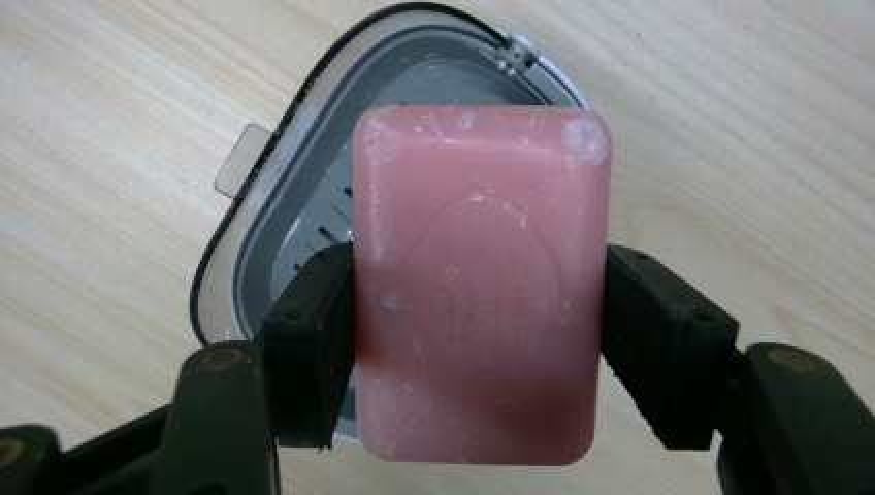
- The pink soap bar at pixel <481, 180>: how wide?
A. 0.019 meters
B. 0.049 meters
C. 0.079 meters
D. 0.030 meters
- B
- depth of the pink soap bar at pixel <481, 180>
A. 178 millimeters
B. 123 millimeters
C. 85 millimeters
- C
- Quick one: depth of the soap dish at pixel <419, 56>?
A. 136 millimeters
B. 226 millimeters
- A
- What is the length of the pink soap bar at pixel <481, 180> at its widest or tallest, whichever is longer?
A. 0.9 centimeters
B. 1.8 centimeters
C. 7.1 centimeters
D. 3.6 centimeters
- C
